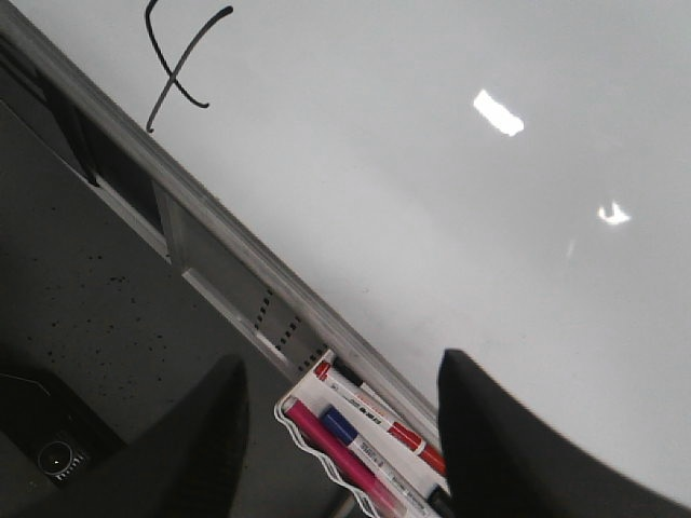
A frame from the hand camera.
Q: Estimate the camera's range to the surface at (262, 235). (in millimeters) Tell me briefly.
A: Somewhere near 315 mm.
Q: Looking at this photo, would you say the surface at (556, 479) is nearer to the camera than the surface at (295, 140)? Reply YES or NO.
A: YES
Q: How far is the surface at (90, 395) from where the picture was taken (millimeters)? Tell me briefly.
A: About 1008 mm from the camera.
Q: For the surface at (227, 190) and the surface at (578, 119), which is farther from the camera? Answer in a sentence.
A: The surface at (227, 190), it's more distant.
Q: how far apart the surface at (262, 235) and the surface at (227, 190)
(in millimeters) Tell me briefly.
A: Looks like 35 mm.
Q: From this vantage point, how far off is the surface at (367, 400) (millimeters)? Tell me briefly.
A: Approximately 448 mm.
